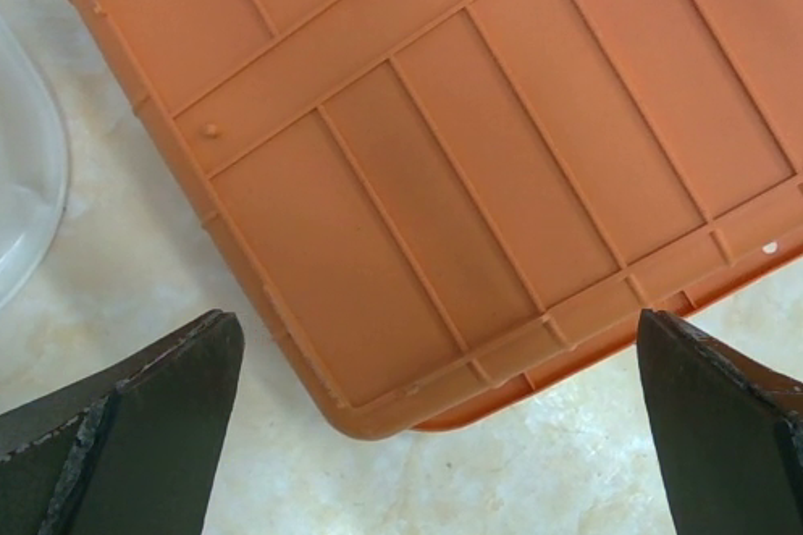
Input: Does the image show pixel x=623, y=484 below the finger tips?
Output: Yes.
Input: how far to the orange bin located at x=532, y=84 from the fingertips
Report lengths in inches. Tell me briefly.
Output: 3.5 inches away.
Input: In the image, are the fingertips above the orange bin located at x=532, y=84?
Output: No.
